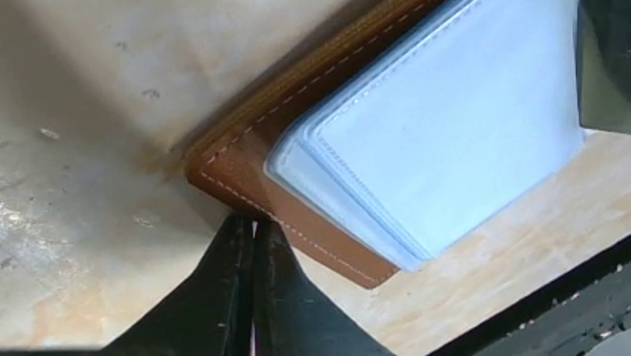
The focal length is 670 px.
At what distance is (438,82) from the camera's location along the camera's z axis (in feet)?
0.423

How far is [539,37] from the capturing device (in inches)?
5.38

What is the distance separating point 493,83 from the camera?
0.460 ft

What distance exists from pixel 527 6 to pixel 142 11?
0.240ft

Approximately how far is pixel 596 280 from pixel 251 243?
26.3cm

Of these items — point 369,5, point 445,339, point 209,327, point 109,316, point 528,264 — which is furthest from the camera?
point 445,339

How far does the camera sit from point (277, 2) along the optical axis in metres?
0.106

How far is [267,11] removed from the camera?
0.107m

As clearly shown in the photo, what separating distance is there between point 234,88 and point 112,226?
0.125ft

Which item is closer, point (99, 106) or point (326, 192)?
point (99, 106)

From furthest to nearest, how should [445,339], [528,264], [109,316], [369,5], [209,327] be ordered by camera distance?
[445,339] > [528,264] > [109,316] > [369,5] > [209,327]

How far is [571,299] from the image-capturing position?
0.343 metres

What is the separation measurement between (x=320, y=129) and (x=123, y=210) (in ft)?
0.135

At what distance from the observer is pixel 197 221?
0.461ft

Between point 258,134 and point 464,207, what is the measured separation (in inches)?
2.81

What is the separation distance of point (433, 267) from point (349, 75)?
11.9 cm

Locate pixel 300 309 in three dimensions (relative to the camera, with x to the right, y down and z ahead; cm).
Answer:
(-0.2, 1.8, 9.3)

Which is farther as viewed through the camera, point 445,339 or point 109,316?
point 445,339

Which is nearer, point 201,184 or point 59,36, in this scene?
point 59,36

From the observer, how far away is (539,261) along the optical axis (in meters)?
0.277

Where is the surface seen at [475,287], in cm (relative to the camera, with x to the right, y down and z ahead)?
(6.0, 4.2, 26.2)

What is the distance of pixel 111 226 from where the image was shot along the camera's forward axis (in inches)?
5.03

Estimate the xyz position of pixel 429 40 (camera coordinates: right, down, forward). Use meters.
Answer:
(0.020, -0.024, 0.119)
